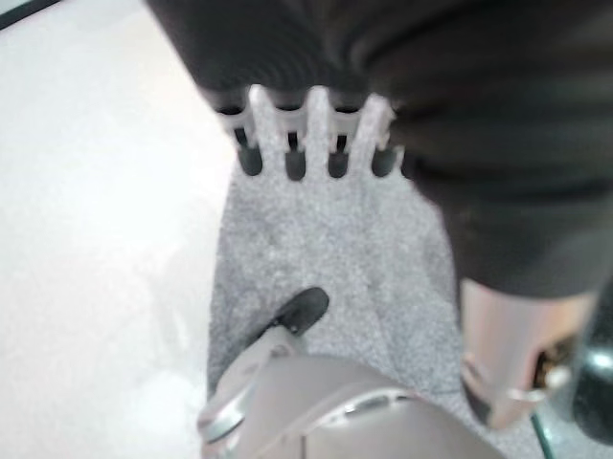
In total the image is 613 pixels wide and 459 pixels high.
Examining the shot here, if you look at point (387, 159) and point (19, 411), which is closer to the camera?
point (387, 159)

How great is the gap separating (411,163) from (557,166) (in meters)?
0.032

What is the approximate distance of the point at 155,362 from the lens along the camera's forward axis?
607 millimetres

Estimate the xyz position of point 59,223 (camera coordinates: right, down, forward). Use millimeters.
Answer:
(-564, -46, 671)

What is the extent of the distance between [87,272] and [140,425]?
1.093 ft

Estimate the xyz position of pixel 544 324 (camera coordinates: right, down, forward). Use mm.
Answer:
(81, 28, 105)

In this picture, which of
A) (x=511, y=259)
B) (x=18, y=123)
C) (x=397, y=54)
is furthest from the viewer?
(x=18, y=123)

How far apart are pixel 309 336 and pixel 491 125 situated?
0.611m

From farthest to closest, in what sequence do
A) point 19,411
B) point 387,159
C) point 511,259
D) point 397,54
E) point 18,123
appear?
point 18,123 → point 19,411 → point 387,159 → point 511,259 → point 397,54

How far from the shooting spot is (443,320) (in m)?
0.639

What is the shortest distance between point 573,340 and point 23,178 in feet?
3.234

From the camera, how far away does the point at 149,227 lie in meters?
0.674

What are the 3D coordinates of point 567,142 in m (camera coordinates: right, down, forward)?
(0.049, -0.019, 0.058)

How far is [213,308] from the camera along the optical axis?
2.079 feet

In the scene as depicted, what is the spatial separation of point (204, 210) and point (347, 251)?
33.7 cm

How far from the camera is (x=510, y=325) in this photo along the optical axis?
0.109 meters

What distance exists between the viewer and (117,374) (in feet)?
1.966

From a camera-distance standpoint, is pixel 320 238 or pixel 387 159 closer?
pixel 387 159

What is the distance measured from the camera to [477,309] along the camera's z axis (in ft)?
0.368

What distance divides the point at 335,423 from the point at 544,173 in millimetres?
147

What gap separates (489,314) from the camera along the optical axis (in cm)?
11.0

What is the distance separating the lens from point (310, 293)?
2.086 feet

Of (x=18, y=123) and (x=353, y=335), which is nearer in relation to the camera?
(x=353, y=335)
